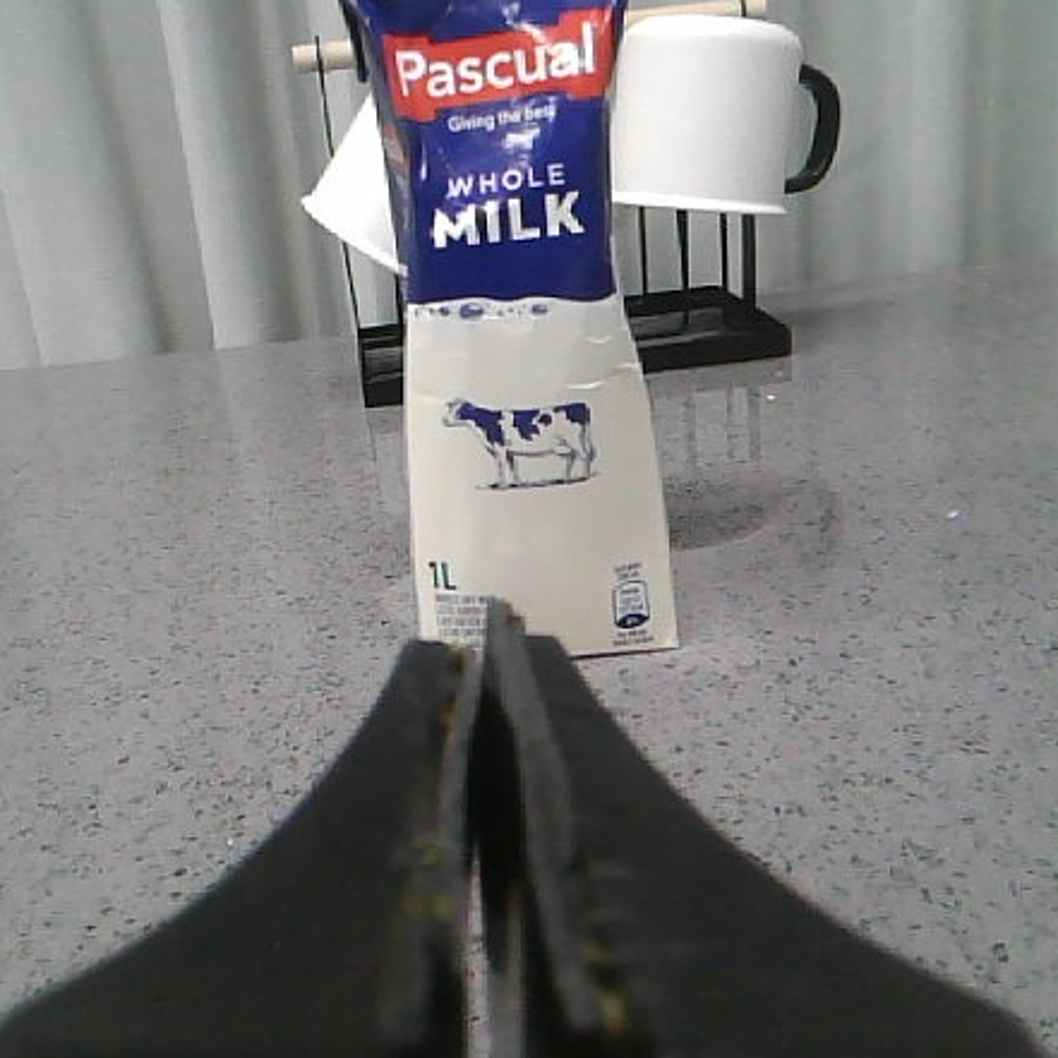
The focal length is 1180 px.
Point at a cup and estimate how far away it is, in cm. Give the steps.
Pixel: (706, 87)
Edges: (718, 212), (734, 18)
Size in pixels = sqrt((734 - 718)^2 + (212 - 18)^2) = 195 px
Actual size: about 8.6 cm
Distance from the camera = focal length * actual size / size in pixels = 1180 * 8.6 / 195 = 52.0 cm
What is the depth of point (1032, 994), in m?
0.21
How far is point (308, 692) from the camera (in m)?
0.34
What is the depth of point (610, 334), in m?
0.30
